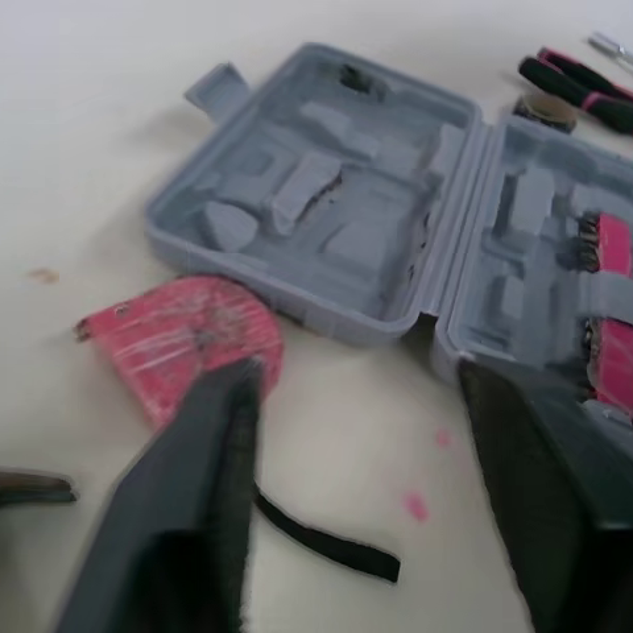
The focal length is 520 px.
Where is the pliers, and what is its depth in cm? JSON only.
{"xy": [559, 75], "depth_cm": 38.5}
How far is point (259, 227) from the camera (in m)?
0.240
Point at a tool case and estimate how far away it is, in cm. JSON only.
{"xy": [352, 190], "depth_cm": 26.8}
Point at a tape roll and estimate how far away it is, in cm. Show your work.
Location: (545, 108)
Opposite edges: (519, 100), (575, 120)
Apparent size = sqrt((575 - 519)^2 + (120 - 100)^2) = 59 px
Actual size ≈ 4.0 cm
Depth = focal length * actual size / apparent size = 520 * 4.0 / 59 = 35.3 cm
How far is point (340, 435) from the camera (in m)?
0.185
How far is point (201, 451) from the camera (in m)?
0.064
